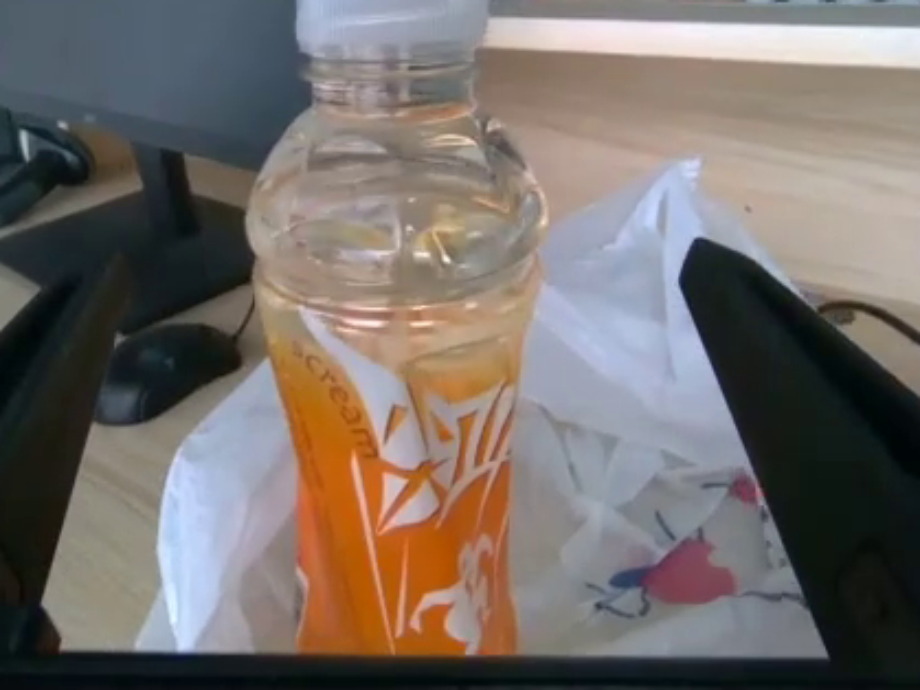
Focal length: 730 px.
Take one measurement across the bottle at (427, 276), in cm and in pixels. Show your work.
Actual size: about 6.2 cm
Opposite edges: (255, 276), (539, 276)
Apparent size = 539 - 255 = 284 px
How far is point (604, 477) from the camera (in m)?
0.32
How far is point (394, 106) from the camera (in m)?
0.14
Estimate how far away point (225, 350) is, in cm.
42.4
